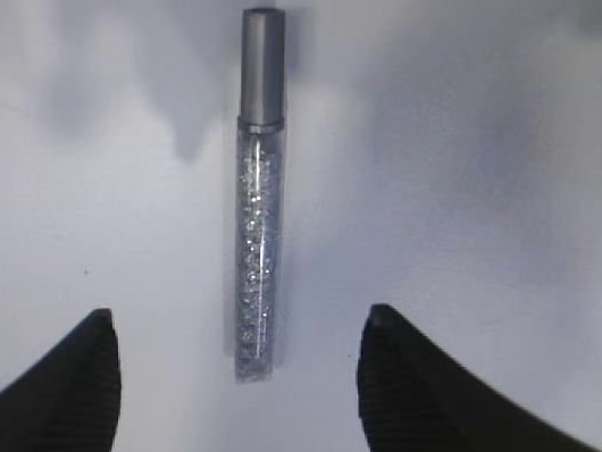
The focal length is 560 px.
How much farther forward along the approach axis is the grey cap than the fingertips? Tell me briefly.
Answer: It's 5.4 cm.
For alignment with the grey cap, how much vertical motion in the tool frame does the gripper need? Tell me briefly.
Answer: It's 5.3 cm up.
How far is the grey cap laterally from where the fingertips are? Tell me briefly.
Answer: Around 0.9 cm right.
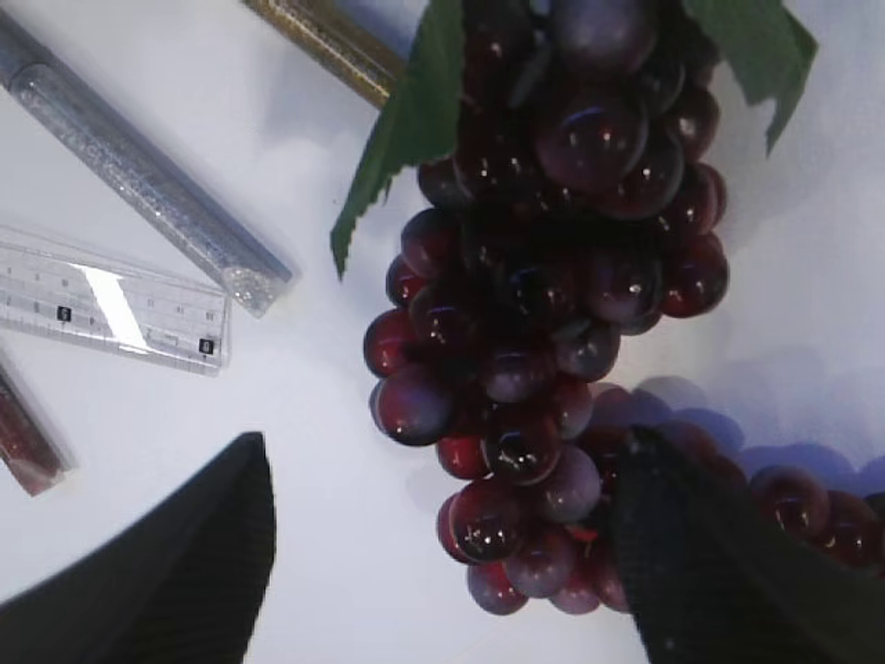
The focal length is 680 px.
How much farther forward along the approach axis is the gold stick than the fingertips? Tell me briefly.
Answer: It's 8.9 cm.
For alignment with the green leaf near (416, 125), how much vertical motion in the tool frame does the gripper need? Tell me briefly.
Answer: It's 5.3 cm up.
How far is the gold stick laterally from where the fingertips are? Tell me briefly.
Answer: Around 2.9 cm left.
